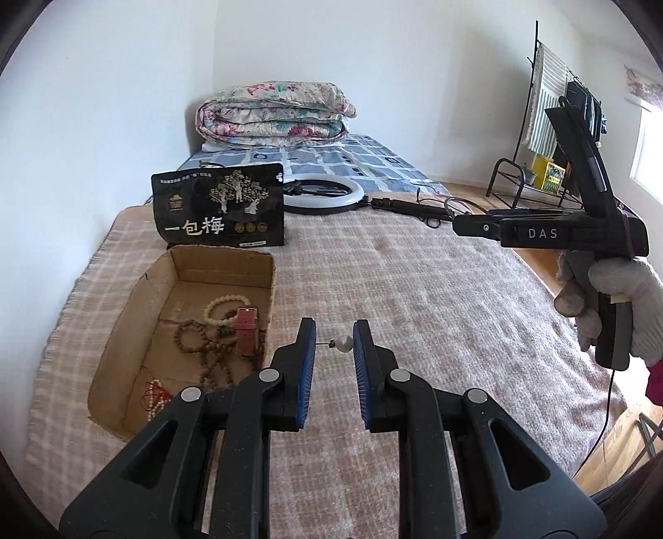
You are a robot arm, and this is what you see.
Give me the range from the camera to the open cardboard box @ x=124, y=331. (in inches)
About 8.2 inches
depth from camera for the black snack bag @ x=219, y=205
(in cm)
About 39.0 centimetres
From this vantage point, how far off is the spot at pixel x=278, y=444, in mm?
About 196 millimetres
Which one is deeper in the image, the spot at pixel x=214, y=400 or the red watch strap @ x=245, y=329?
The red watch strap @ x=245, y=329
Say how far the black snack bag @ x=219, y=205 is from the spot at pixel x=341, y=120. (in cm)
About 92.7 centimetres
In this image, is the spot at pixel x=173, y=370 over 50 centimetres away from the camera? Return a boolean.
False
